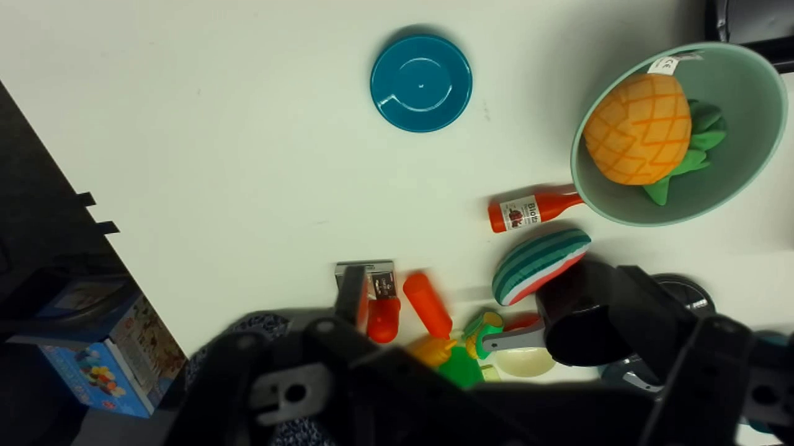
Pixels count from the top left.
How wide should I open the fingers to get around the teal plate (cm)? Just the number.
=> 10
Report the depth value at the teal plate. [cm] Just the number.
=> 45
How far away from the viewer does the red toy bottle sit (cm)? Just the number.
=> 49
